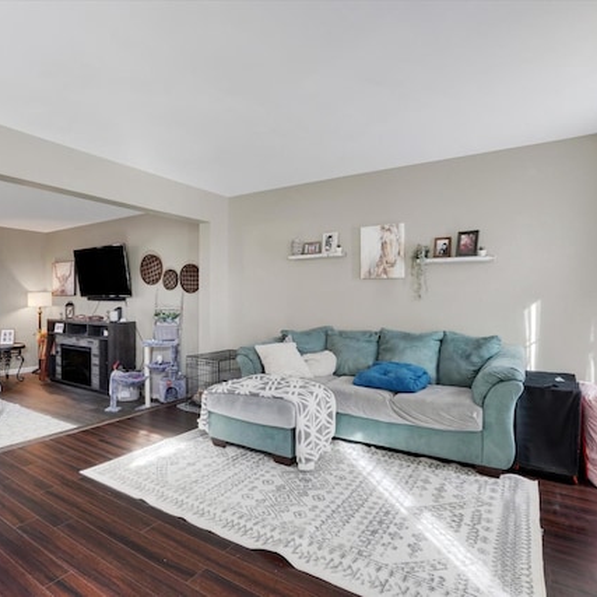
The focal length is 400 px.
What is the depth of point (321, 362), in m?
3.982
